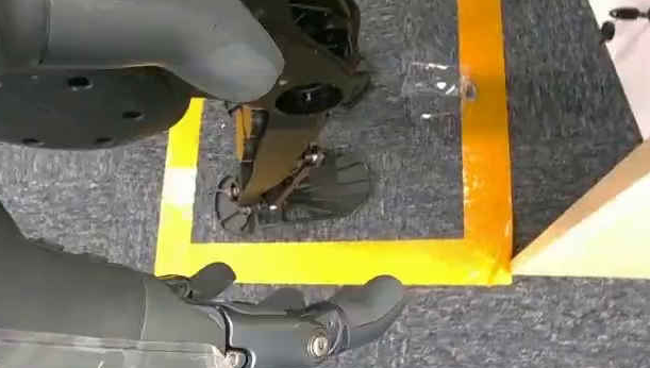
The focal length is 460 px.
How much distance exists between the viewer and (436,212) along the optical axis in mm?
632

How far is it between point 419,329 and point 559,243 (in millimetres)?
278

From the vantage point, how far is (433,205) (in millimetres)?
635

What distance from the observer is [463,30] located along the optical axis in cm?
68.8

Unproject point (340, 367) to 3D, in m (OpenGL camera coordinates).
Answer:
(0.020, -0.241, -0.608)

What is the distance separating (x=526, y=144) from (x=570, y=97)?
0.086 meters

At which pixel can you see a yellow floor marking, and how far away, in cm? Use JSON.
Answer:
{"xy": [483, 114], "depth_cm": 65.1}

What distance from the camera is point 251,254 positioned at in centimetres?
67.5

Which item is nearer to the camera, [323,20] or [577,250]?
[323,20]

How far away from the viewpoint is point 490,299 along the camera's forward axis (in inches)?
23.28

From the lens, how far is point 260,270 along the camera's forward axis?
2.186 ft

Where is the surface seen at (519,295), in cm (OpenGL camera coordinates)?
(23.7, -13.7, -58.6)

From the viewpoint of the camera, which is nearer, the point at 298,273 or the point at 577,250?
the point at 577,250

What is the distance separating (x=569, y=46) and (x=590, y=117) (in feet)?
0.347

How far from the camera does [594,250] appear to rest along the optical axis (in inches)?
15.78

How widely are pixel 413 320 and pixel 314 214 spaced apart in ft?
0.632

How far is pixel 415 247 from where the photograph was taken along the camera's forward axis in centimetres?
62.7

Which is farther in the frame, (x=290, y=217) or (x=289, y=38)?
(x=290, y=217)
